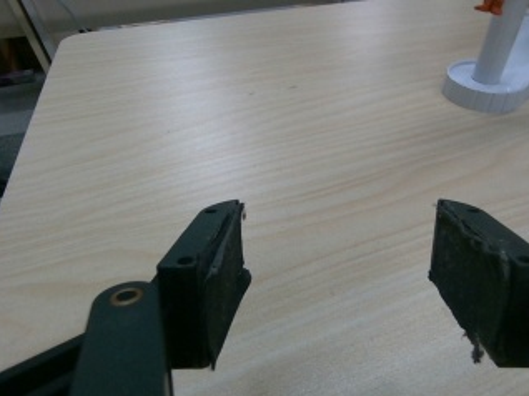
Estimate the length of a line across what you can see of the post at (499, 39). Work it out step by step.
True size ≈ 1.9 cm
Opposite edges: (486, 34), (513, 44)
Size in pixels = sqrt((513 - 486)^2 + (44 - 34)^2) = 29 px
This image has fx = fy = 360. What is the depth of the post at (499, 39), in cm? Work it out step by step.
Distance = focal length * true size / size in pixels = 360 * 1.9 / 29 = 23.6 cm
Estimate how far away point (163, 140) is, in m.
0.229
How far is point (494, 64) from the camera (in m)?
0.253
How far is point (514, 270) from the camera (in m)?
0.067
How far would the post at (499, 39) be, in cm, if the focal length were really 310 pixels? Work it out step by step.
Distance = focal length * true size / size in pixels = 310 * 1.9 / 29 = 20.3 cm
